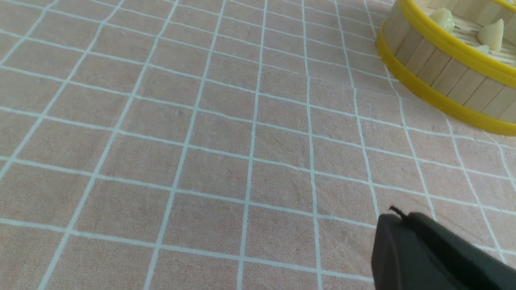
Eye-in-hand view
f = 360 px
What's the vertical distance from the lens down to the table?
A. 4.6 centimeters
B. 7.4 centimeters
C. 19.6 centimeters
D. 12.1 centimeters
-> C
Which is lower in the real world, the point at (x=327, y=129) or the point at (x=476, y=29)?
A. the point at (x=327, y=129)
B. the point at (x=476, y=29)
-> A
